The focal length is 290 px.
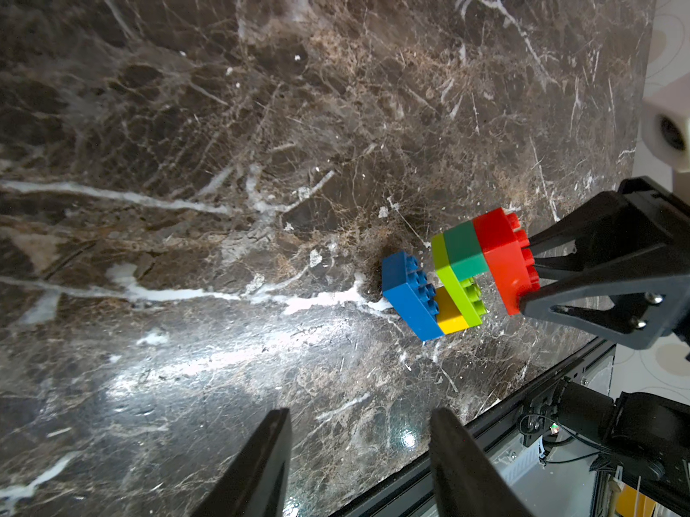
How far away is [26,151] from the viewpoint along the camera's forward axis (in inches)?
4.63

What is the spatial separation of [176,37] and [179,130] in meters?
0.04

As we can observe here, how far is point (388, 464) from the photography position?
25.6cm

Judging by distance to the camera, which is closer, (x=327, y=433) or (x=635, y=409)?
(x=327, y=433)

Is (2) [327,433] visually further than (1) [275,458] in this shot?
Yes

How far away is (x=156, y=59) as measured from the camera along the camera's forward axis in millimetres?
135

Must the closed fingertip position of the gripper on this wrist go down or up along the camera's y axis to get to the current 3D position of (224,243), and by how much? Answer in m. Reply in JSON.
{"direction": "up", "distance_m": 0.058}

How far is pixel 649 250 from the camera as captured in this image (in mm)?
152

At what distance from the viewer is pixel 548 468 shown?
46.6 cm

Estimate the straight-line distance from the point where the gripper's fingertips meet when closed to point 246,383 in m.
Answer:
0.10

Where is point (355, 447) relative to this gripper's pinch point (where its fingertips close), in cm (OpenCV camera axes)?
(0.4, 9.1, 13.6)

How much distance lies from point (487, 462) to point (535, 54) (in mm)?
378

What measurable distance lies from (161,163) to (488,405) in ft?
1.27

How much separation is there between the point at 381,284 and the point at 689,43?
75.9 centimetres

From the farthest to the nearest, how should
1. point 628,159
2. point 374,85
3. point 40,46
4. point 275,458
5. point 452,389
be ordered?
point 628,159
point 452,389
point 374,85
point 40,46
point 275,458

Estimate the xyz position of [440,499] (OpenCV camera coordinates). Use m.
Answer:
(0.027, 0.064, 0.081)

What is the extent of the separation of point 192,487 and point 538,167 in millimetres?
420

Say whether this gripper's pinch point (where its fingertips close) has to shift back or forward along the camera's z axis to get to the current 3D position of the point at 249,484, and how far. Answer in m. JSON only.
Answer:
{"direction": "back", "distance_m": 0.030}

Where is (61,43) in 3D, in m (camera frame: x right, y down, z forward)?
(-0.111, -0.079, 0.119)

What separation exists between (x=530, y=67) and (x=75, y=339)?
16.45 inches

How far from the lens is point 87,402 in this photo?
13.8cm

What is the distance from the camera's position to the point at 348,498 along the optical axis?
0.23 meters

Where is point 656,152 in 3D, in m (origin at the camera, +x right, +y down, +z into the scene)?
(0.156, -0.050, 0.137)

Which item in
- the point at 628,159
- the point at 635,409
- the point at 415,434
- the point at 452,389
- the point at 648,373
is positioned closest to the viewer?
the point at 415,434

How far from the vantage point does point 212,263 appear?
158 millimetres

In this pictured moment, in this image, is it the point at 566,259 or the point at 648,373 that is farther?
the point at 648,373

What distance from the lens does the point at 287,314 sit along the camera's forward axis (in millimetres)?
185
